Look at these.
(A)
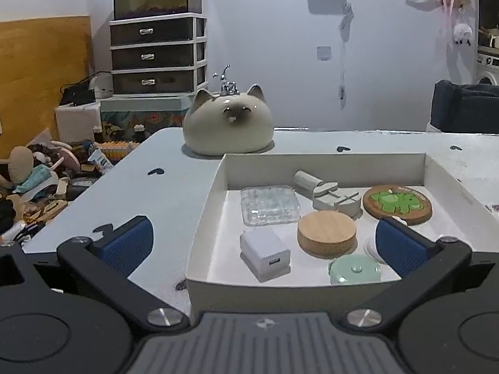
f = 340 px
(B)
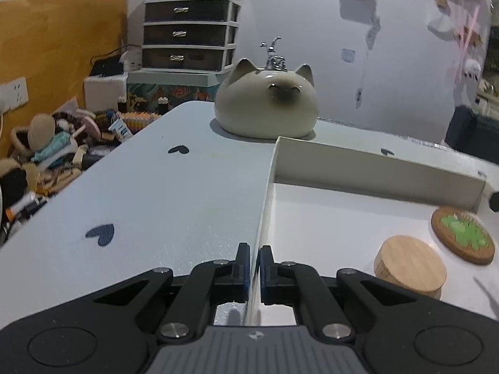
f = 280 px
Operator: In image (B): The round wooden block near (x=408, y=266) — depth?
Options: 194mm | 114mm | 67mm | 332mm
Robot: 194mm
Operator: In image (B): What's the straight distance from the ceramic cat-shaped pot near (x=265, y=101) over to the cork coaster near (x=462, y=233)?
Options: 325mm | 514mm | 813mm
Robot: 325mm
